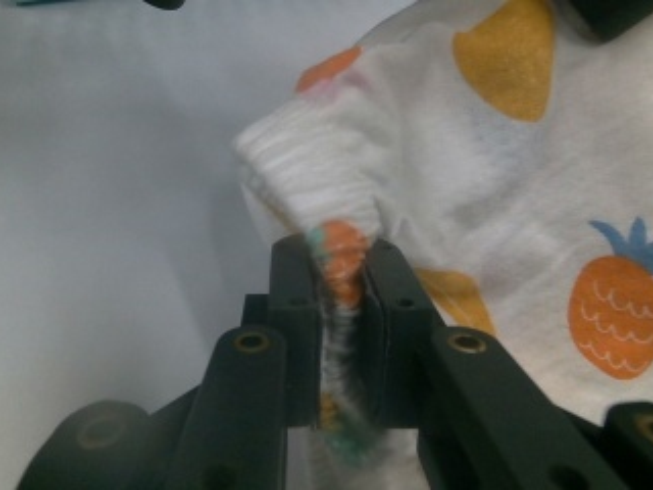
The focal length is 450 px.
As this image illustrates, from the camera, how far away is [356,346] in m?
0.09

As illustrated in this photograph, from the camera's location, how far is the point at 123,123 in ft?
0.63

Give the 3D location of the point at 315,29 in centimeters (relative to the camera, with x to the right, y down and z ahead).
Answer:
(-0.7, -12.1, 24.8)

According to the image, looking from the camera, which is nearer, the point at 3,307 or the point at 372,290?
the point at 372,290

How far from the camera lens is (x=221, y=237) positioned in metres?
0.17

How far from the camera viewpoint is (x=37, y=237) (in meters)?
0.15

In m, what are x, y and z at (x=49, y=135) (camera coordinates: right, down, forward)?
(-0.119, -0.047, 0.181)

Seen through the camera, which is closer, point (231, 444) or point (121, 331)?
point (231, 444)

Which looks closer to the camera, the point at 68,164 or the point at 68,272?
the point at 68,272

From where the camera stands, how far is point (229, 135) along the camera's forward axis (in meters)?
0.20

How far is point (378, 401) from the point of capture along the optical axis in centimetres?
7.8

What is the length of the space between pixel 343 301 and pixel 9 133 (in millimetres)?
175

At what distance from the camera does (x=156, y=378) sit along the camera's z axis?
137mm

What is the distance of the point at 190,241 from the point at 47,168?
2.74 inches

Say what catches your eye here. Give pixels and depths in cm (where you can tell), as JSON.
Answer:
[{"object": "cloth", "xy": [339, 268], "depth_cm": 9.1}, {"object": "fabric", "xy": [551, 184]}]

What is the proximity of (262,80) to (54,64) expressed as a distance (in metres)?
0.10

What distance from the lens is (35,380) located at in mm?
130

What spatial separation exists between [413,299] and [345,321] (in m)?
0.02
